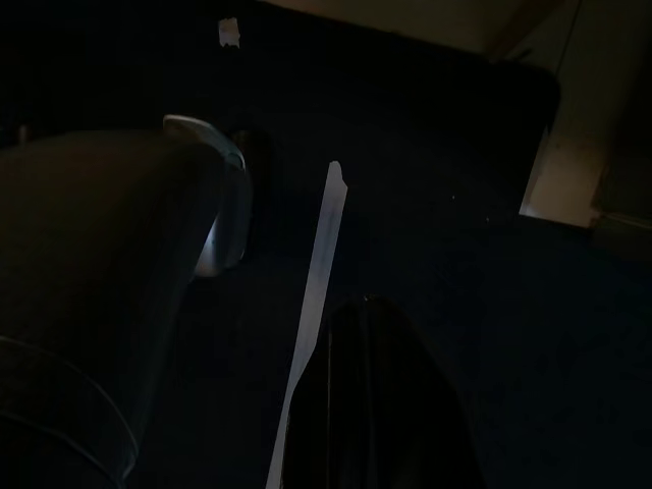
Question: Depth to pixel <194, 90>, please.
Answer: 547mm

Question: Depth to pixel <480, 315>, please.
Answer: 632mm

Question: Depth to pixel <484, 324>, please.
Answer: 635mm

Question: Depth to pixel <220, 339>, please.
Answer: 615mm

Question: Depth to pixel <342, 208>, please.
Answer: 589mm

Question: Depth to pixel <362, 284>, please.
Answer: 605mm

